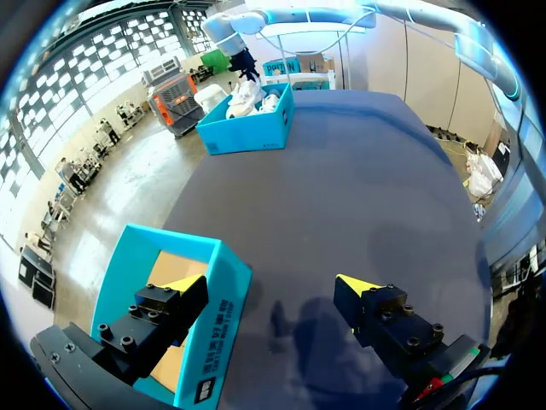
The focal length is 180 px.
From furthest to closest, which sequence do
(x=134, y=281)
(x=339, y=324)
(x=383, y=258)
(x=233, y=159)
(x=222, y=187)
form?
(x=233, y=159)
(x=222, y=187)
(x=134, y=281)
(x=383, y=258)
(x=339, y=324)

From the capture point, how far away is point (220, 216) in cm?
46.9

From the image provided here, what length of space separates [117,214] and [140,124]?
5.805 metres

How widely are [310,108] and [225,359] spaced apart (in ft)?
3.087

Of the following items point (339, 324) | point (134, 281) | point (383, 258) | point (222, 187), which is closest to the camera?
point (339, 324)

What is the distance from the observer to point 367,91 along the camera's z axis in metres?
0.817

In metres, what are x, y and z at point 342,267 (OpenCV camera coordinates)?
(0.140, 0.115, 0.323)

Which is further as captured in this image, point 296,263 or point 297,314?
point 296,263

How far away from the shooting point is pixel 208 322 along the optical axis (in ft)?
0.684

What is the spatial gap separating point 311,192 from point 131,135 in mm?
7361

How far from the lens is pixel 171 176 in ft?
7.181

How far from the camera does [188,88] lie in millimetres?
2414

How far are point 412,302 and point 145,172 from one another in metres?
3.463

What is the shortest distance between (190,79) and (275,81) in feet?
6.034

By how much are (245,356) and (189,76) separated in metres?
3.625

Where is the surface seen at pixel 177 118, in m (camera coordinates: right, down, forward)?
(-1.655, -1.611, 2.591)

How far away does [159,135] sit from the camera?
11.524 feet

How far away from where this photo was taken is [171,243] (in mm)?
335

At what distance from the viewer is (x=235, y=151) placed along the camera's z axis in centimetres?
63.4

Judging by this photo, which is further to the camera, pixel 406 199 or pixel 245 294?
pixel 406 199

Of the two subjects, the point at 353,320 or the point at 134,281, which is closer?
the point at 353,320

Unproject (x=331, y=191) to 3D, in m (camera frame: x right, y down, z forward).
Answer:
(0.151, -0.044, 0.436)

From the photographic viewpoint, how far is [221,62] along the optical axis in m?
5.640
